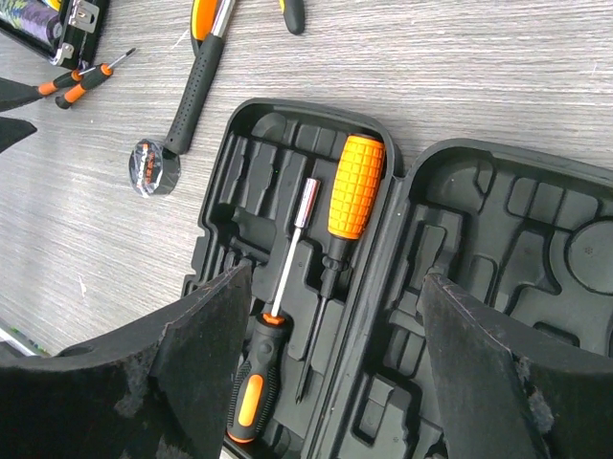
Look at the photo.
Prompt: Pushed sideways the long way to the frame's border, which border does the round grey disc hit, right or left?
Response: left

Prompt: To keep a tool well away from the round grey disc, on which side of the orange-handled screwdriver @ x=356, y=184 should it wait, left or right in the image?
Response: left

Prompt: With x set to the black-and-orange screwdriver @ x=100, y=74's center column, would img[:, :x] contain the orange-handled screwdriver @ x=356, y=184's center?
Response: no

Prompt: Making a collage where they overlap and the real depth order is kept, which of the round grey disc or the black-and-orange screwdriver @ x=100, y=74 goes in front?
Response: the round grey disc

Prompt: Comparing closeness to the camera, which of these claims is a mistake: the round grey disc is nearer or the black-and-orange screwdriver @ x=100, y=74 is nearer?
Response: the black-and-orange screwdriver is nearer

